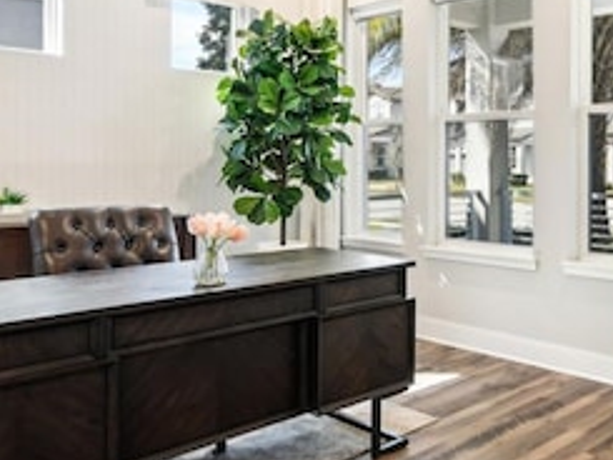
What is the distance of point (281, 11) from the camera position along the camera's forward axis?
5425mm

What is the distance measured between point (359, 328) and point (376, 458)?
0.55 m

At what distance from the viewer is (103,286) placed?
257cm

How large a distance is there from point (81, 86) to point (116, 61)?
0.28 meters

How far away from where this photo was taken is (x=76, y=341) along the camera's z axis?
218cm

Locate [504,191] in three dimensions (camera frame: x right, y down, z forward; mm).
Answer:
(1314, -258, 4326)

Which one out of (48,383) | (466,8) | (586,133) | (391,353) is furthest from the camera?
(466,8)

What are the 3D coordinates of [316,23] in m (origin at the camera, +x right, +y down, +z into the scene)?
(0.12, -1.64, 5.44)

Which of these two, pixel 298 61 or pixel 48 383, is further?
pixel 298 61

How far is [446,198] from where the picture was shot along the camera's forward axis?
477 centimetres

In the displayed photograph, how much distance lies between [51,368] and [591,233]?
2902mm

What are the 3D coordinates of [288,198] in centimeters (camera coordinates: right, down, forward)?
(-7, -23, 477)

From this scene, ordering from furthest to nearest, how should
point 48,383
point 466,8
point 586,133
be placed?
point 466,8, point 586,133, point 48,383

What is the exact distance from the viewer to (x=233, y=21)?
17.5 feet

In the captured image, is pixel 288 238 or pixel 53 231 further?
pixel 288 238

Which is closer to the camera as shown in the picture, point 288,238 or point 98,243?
point 98,243

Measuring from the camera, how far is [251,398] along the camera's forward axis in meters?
2.60

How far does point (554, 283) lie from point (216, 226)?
2.25 m

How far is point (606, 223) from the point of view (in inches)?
147

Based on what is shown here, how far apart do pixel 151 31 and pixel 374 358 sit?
120 inches

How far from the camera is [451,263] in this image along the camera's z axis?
15.1 feet

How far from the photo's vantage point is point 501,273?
4234 millimetres

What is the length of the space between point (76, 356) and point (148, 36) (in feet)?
10.6
